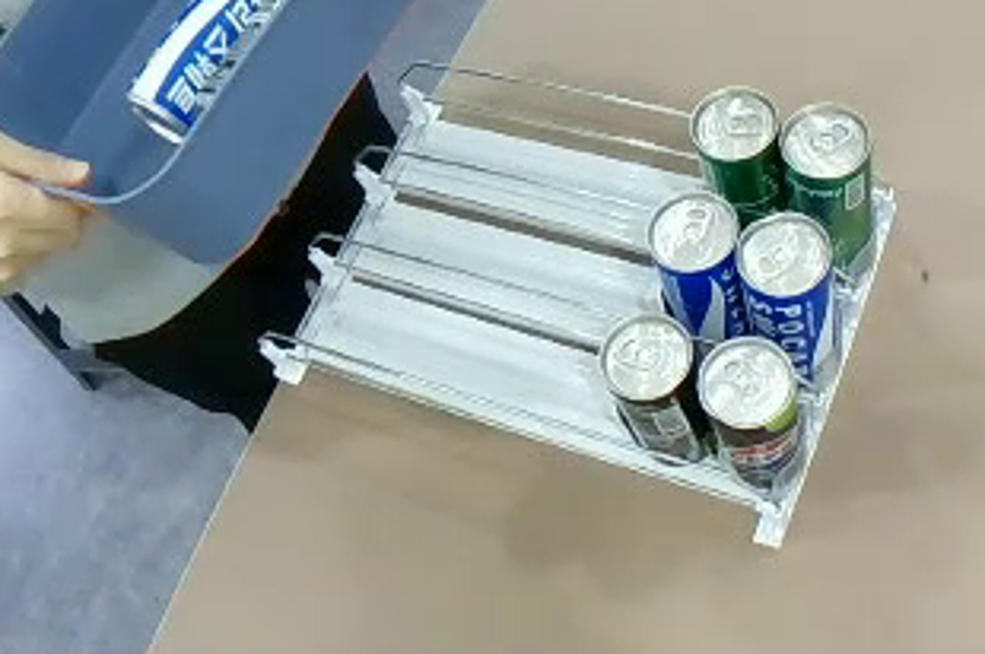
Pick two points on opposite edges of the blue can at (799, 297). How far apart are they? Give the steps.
Real size ~ 4.7 cm
Endpoints: (747, 302), (833, 295)
Apparent size = sqrt((833 - 747)**2 + (302 - 295)**2) = 86 px
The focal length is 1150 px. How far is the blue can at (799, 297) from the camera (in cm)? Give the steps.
Depth = focal length * real size / apparent size = 1150 * 4.7 / 86 = 62.8 cm
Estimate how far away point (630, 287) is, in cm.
77.0
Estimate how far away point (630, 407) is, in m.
0.62
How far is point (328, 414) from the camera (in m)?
0.78
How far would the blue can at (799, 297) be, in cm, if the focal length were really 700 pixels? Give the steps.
Depth = focal length * real size / apparent size = 700 * 4.7 / 86 = 38.3 cm
